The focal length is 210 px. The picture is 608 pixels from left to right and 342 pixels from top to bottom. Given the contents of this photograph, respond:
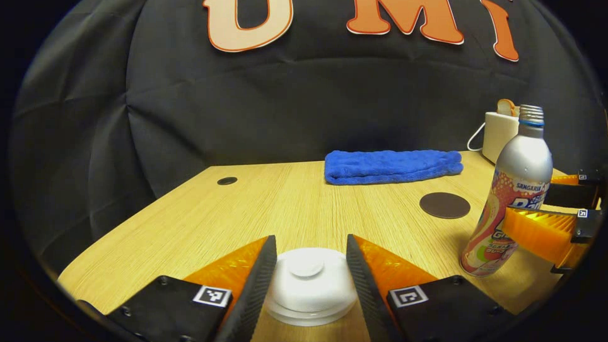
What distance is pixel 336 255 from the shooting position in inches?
5.85

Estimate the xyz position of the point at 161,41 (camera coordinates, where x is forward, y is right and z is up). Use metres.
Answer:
(0.418, -0.495, 0.486)

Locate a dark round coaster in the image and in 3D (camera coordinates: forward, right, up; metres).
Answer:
(444, 205), at (0.297, 0.254, -0.075)

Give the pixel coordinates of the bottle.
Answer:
[518,179]

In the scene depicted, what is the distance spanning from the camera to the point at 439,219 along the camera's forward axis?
266 millimetres

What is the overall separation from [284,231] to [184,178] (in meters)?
0.547

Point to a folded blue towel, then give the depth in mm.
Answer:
(392, 165), 443 mm

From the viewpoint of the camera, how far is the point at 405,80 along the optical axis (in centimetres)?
45.3

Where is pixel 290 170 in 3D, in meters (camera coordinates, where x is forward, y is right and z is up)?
(0.578, -0.039, 0.003)

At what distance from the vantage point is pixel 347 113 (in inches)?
21.08

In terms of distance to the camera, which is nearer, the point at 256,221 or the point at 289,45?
the point at 256,221

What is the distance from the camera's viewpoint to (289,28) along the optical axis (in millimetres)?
425

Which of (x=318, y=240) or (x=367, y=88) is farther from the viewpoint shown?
(x=367, y=88)

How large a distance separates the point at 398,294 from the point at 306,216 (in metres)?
0.281

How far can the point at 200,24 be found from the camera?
1.361 ft

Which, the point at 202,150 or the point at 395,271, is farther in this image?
the point at 202,150

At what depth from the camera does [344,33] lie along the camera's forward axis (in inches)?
16.33

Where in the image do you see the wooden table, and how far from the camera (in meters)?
(257, 204), 0.398 meters

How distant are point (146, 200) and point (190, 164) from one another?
243mm

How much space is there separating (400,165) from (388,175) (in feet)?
0.168

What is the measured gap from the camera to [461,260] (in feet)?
0.551

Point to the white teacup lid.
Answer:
(307, 280)
